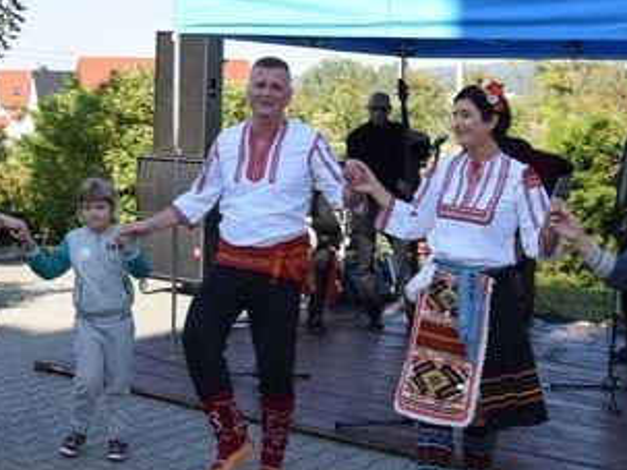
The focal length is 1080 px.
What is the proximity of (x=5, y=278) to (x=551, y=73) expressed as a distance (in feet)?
58.7

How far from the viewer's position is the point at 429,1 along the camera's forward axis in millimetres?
5152

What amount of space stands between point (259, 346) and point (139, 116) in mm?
8545

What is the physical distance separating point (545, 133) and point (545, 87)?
13108 millimetres

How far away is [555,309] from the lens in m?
10.2

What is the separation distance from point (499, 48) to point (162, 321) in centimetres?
362

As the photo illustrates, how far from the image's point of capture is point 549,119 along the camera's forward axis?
13.6 metres

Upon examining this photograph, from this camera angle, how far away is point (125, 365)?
5.16 metres

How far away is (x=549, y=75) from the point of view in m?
26.2

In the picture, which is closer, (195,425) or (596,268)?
(596,268)

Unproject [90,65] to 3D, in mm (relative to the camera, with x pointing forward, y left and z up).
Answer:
(71749, 14874, 11300)

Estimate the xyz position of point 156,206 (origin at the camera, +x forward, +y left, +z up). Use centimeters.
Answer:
(1000, 146, 27)

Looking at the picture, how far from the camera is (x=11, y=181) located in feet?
48.3

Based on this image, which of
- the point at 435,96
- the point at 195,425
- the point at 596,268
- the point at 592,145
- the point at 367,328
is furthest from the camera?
the point at 435,96

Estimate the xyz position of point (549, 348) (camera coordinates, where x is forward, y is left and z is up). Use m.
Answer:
(7.78, -1.70, -0.82)

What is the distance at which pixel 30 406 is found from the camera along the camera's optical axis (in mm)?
6138

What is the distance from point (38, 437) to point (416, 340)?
232 cm

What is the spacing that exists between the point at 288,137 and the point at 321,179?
23 centimetres

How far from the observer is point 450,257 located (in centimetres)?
416

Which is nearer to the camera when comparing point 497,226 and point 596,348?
point 497,226

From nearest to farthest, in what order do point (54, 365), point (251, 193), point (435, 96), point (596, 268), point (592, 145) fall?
point (596, 268) < point (251, 193) < point (54, 365) < point (592, 145) < point (435, 96)

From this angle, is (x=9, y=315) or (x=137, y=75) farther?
(x=137, y=75)

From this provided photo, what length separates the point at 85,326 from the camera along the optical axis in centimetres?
510
